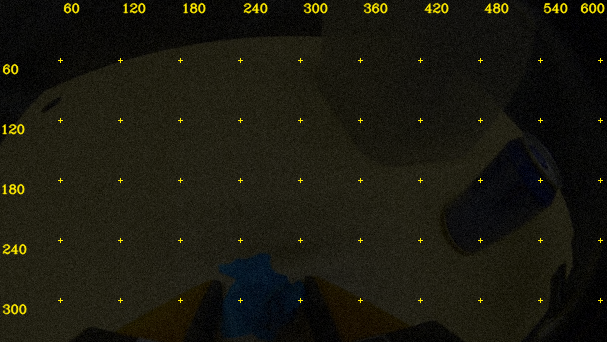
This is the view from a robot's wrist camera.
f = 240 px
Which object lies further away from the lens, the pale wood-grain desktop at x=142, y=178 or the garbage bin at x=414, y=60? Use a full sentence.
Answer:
Of the pair the pale wood-grain desktop at x=142, y=178 and the garbage bin at x=414, y=60, the one farther out is the pale wood-grain desktop.
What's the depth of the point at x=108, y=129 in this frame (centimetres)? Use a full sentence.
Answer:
From where the picture was taken, the point at x=108, y=129 is about 22.7 centimeters away.
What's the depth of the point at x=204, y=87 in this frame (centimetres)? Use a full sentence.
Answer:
In camera coordinates, the point at x=204, y=87 has a depth of 29.5 centimeters.
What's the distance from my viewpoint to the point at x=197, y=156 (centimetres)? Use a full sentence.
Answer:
Looking through the camera, the point at x=197, y=156 is about 21.4 centimeters away.
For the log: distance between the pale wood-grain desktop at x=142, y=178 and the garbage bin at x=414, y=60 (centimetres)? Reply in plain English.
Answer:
Straight-line distance, the pale wood-grain desktop at x=142, y=178 to the garbage bin at x=414, y=60: 26.1 centimeters.
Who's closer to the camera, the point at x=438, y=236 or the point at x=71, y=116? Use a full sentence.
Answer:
Looking at the point at x=438, y=236 and the point at x=71, y=116, the camera sits closer to the point at x=438, y=236.
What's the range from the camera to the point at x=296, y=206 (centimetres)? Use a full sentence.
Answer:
The point at x=296, y=206 lies at roughly 19.3 centimeters from the camera.
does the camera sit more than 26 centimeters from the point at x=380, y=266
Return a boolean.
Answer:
false
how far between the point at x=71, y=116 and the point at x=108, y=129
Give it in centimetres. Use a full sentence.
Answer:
The vector from the point at x=71, y=116 to the point at x=108, y=129 has a length of 14.0 centimeters.
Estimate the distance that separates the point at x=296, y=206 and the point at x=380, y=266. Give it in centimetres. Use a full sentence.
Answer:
The 3D distance between the point at x=296, y=206 and the point at x=380, y=266 comes to 9.0 centimeters.
